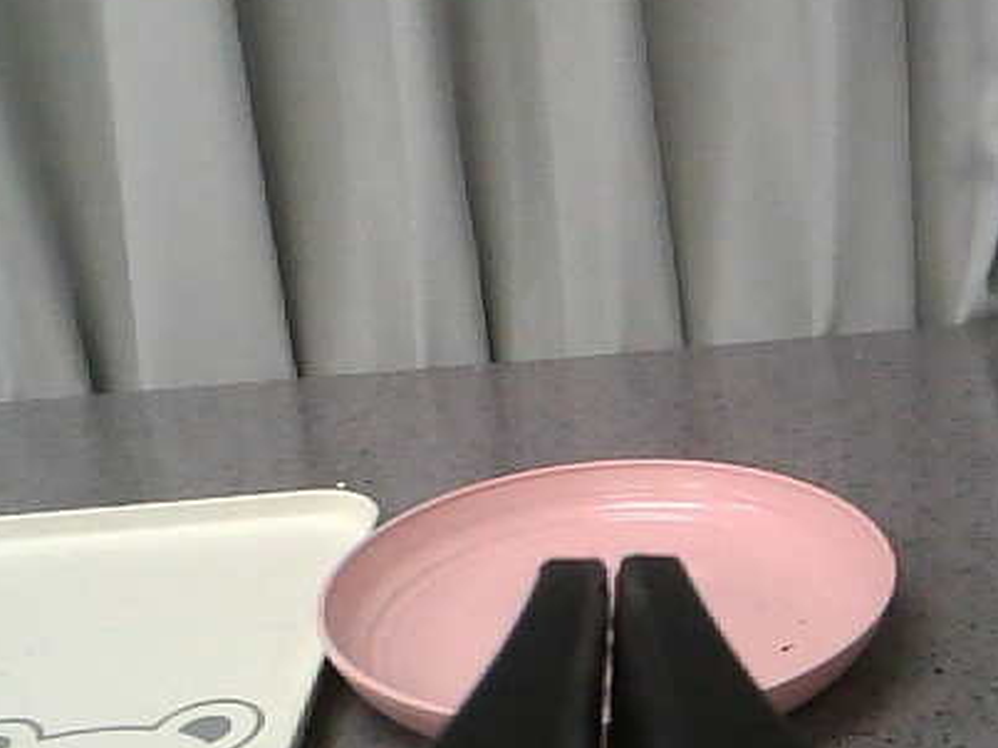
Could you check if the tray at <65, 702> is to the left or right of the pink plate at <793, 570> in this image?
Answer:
Left
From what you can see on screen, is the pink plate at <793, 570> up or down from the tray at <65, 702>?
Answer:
Up
